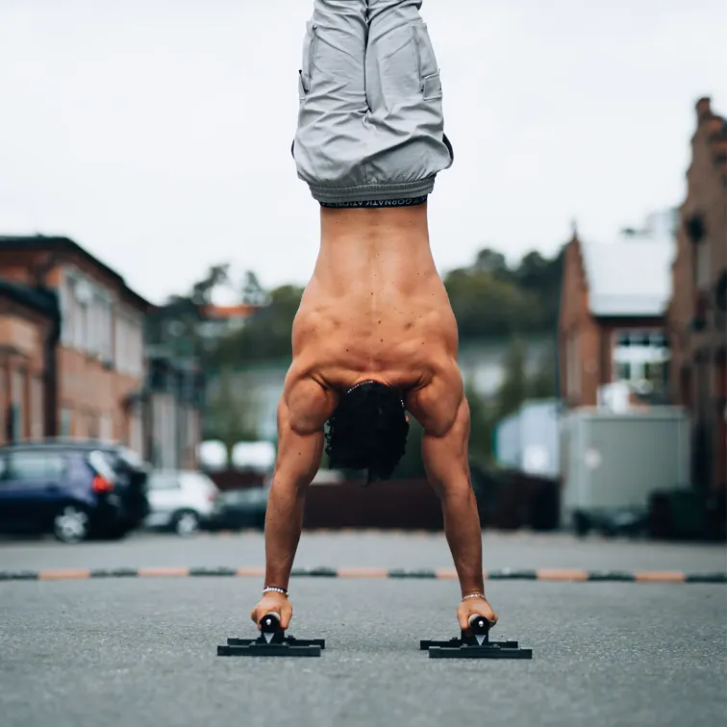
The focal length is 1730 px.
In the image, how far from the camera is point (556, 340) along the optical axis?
5388 cm

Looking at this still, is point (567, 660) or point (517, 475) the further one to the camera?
point (517, 475)

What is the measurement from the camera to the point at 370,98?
7074 millimetres

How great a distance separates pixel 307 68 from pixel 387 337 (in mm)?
1175

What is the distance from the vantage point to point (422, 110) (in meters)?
7.06

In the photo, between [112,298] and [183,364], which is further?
[183,364]

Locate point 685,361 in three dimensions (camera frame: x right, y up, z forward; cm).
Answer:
(777, 6, 4188)

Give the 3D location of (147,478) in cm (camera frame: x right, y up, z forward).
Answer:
(-375, -200, 3011)

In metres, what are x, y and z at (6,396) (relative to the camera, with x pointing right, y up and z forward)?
(-8.08, -0.75, 39.19)

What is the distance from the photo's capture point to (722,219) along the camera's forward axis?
3772cm

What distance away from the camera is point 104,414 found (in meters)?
52.8

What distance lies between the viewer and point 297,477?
7012 millimetres

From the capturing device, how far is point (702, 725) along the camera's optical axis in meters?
4.88

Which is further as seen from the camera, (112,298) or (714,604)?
(112,298)

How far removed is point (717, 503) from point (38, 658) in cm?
2777

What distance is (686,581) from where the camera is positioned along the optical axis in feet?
46.5

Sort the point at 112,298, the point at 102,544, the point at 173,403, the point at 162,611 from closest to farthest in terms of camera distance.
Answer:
the point at 162,611 < the point at 102,544 < the point at 112,298 < the point at 173,403

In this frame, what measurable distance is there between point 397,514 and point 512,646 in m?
39.0

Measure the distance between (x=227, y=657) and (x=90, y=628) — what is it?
158cm

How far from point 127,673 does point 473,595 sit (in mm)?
1618

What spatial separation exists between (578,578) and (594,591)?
2.13 m

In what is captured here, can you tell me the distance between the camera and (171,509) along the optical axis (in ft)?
131

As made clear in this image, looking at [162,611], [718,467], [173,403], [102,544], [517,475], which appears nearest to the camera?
[162,611]
